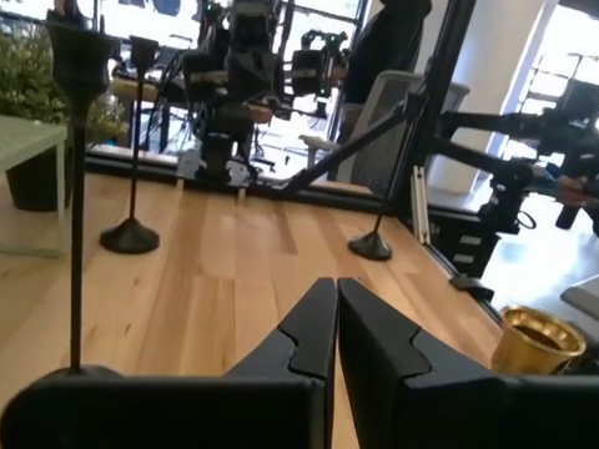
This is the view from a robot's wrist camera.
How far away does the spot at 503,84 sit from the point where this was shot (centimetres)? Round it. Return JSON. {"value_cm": 378}
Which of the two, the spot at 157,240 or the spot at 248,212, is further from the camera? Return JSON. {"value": "spot at 248,212"}
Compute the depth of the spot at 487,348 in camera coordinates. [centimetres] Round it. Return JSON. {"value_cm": 46}
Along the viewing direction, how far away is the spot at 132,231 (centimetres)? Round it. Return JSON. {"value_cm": 51}
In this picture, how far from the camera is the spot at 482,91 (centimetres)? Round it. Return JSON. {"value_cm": 380}
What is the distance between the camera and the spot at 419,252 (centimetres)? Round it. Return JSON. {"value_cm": 69}
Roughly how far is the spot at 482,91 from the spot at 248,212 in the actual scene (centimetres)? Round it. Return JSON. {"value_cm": 380}
